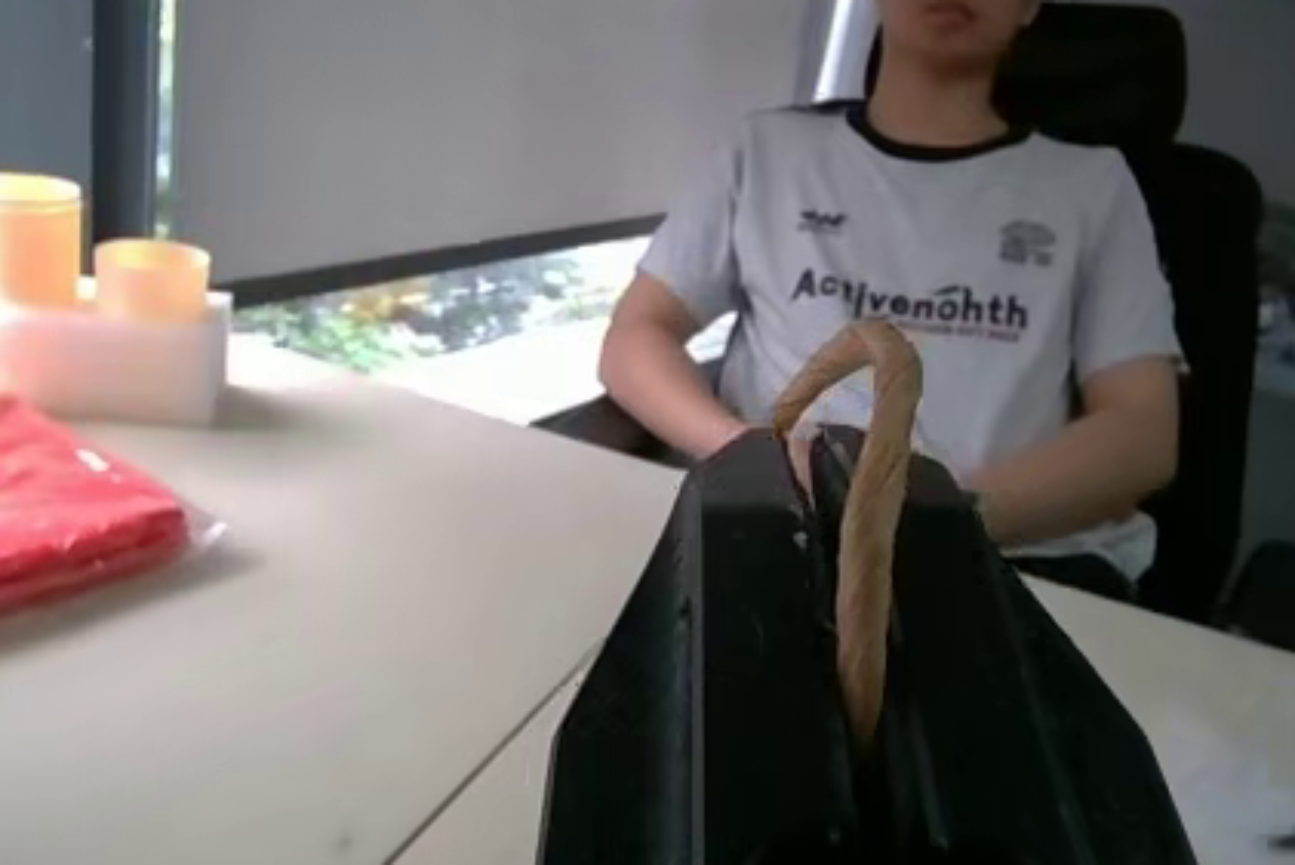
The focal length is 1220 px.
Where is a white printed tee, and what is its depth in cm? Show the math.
Pixel: (1007, 250)
Edges: (646, 254), (1172, 333)
Size in the image = sqrt((1172 - 646)**2 + (333 - 254)**2) = 532 px
Actual size ~ 48.4 cm
Distance = focal length * actual size / size in the image = 1220 * 48.4 / 532 = 111.0 cm
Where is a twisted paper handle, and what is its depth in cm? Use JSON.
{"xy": [872, 343], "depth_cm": 7.8}
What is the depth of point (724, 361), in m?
1.17
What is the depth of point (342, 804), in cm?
39.7
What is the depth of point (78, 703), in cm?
42.3
